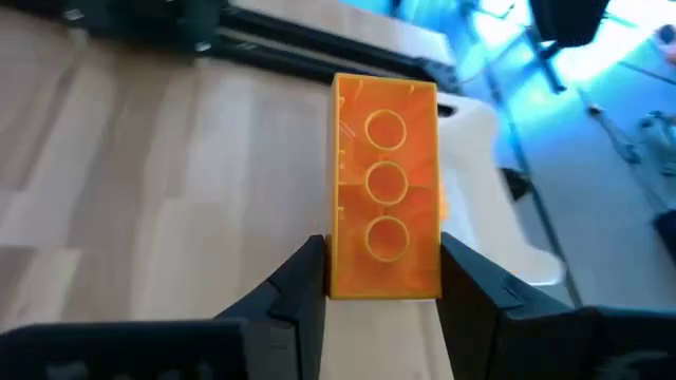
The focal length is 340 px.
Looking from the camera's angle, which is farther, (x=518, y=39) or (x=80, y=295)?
(x=518, y=39)

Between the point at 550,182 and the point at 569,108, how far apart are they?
0.94 metres

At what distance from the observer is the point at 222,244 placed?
275 millimetres

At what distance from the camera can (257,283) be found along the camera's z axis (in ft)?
0.89

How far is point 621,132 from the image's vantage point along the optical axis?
2658mm

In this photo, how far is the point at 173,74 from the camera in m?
0.34

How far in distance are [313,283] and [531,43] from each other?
3.45 metres

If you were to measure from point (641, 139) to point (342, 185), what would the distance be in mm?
3568

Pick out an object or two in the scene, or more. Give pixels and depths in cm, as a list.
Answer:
- yellow-orange block (386,190): 9.6 cm

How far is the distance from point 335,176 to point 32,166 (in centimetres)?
27.6

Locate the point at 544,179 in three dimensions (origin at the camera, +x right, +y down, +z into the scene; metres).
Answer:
(1.178, -0.063, 2.000)

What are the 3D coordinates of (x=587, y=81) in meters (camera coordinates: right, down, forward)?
(2.090, -0.935, 2.907)

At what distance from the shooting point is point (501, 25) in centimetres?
282.6

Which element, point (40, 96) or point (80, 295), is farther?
point (40, 96)

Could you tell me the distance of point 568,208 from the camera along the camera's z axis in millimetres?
1953

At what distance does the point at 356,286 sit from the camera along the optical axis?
0.09 m

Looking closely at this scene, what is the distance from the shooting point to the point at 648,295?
182.9 centimetres

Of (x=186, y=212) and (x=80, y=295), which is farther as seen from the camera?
(x=186, y=212)
